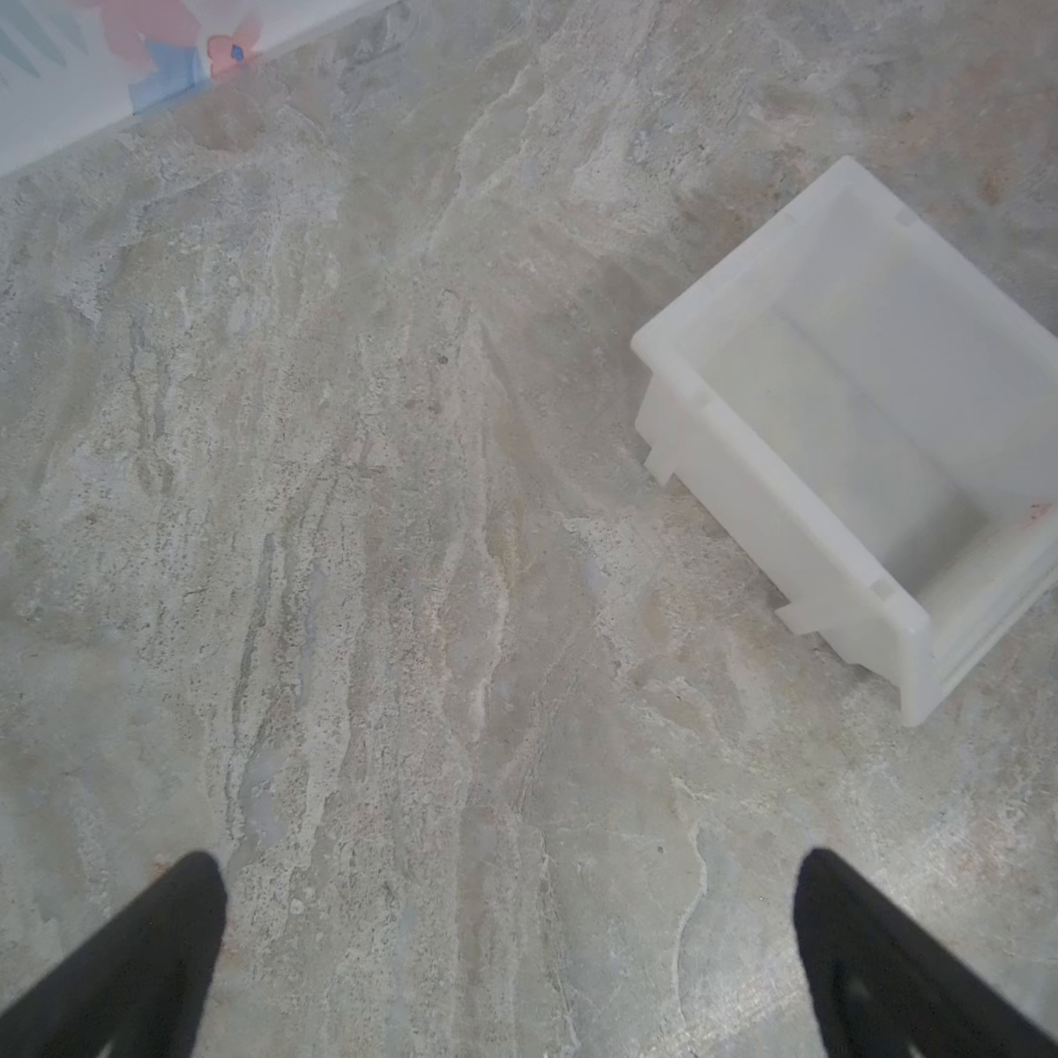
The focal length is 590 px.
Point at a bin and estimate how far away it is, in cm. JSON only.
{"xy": [866, 431], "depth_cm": 29.0}
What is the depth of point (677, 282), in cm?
31.2
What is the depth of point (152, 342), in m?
0.319
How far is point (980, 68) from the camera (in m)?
0.330
